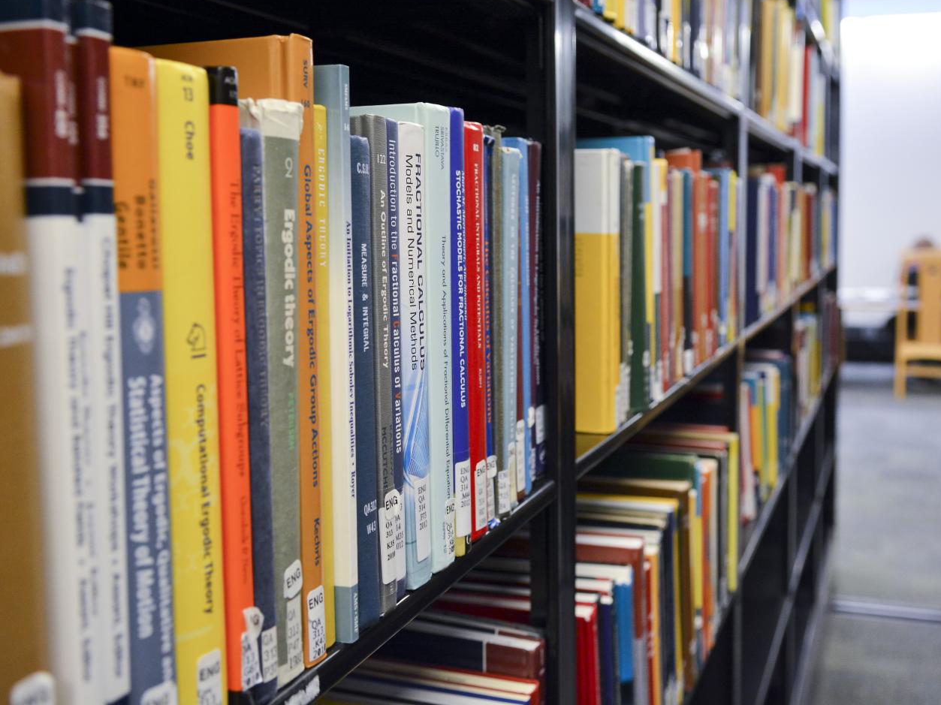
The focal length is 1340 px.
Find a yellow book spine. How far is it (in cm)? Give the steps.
Position in the image: (322, 353)
Edge pixels: (318, 105), (331, 646)
Size in pixels = sqrt((331 - 318)^2 + (646 - 105)^2) = 541 px
Actual size: about 22.9 cm
Depth = focal length * actual size / size in pixels = 1340 * 22.9 / 541 = 56.7 cm
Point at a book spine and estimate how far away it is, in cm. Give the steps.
Position in the image: (230, 373)
Edge pixels: (221, 67), (243, 688)
Size in pixels = sqrt((243 - 221)^2 + (688 - 67)^2) = 621 px
Actual size: about 23.9 cm
Depth = focal length * actual size / size in pixels = 1340 * 23.9 / 621 = 51.6 cm
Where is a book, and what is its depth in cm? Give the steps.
Position in the image: (279, 373)
Edge pixels: (275, 98), (288, 679)
Size in pixels = sqrt((288 - 275)^2 + (679 - 98)^2) = 581 px
Actual size: about 23.5 cm
Depth = focal length * actual size / size in pixels = 1340 * 23.5 / 581 = 54.2 cm
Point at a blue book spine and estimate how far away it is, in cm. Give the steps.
Position in the image: (363, 385)
Edge pixels: (356, 136), (366, 625)
Size in pixels = sqrt((366 - 356)^2 + (625 - 136)^2) = 489 px
Actual size: about 22.2 cm
Depth = focal length * actual size / size in pixels = 1340 * 22.2 / 489 = 60.8 cm
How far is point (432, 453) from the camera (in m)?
0.670
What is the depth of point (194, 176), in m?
0.497
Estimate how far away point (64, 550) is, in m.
0.459
